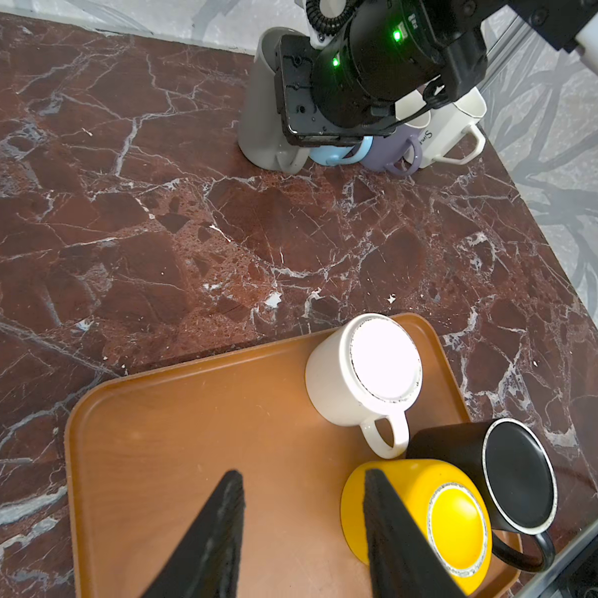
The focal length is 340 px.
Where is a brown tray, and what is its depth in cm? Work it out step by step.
Position in the image: (168, 426)
Edges: (67, 464), (360, 464)
Apparent span = 360 − 67 = 293 px
Physical span ≈ 24.2 cm
Depth = focal length × physical span ÷ apparent span = 340 × 24.2 ÷ 293 = 28.1 cm
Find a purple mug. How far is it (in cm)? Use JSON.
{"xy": [387, 150], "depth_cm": 46.8}
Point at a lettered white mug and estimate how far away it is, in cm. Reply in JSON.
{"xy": [364, 366], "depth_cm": 27.5}
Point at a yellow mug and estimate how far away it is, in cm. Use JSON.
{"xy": [437, 491], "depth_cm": 23.7}
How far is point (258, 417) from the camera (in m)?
0.308
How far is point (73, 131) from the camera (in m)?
0.350
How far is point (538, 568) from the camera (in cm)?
27.9
